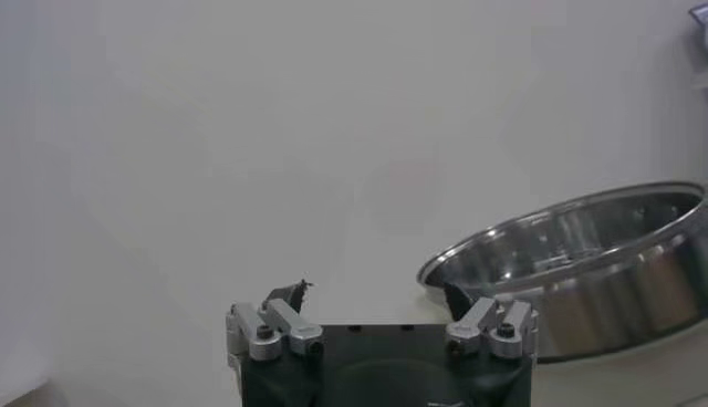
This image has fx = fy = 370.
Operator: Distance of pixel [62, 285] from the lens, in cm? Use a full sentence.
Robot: Pixel [62, 285] is at a depth of 62.6cm.
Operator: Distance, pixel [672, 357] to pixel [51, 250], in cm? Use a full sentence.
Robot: The real-world distance between pixel [672, 357] and pixel [51, 250] is approximately 83.7cm.
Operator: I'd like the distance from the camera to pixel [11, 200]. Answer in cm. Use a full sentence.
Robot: Seen from the camera, pixel [11, 200] lies at a depth of 61.0cm.
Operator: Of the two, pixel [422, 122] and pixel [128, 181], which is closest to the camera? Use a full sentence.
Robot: Between pixel [422, 122] and pixel [128, 181], the lens is nearest to pixel [128, 181].
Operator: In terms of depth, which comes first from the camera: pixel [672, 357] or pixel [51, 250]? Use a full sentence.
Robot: Comparing pixel [672, 357] and pixel [51, 250], the smaller distance from the camera belongs to pixel [672, 357].
